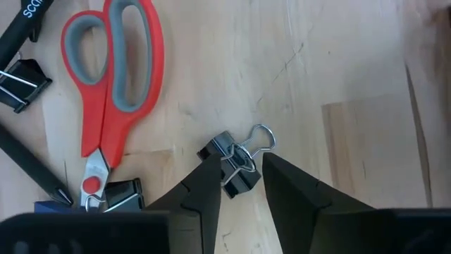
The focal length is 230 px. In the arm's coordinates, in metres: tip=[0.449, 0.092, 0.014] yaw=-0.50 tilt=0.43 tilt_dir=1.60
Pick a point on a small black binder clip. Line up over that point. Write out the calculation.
Small black binder clip: at (236, 164)
Where the gripper would land: (250, 159)
Offset right in the image ≈ -0.008 m
Offset up in the image ≈ -0.002 m
Image right, in the arm's axes = (cos(yaw), sin(yaw)) = (cos(-0.50), sin(-0.50)) = (0.878, -0.479)
Image up, in the arm's axes = (-sin(yaw), cos(yaw)) = (0.479, 0.878)
Move = offset right × image right + offset up × image up = -0.008 × (0.878, -0.479) + (-0.002) × (0.479, 0.878) = (-0.008, 0.002) m
New position = tip + move = (0.449, 0.092) + (-0.008, 0.002) = (0.441, 0.094) m
Length of the move = √((-0.008)² + 0.002²) = 0.008 m
Lined up before moving (within 0.02 m)? 0.008 < 0.02, so yes
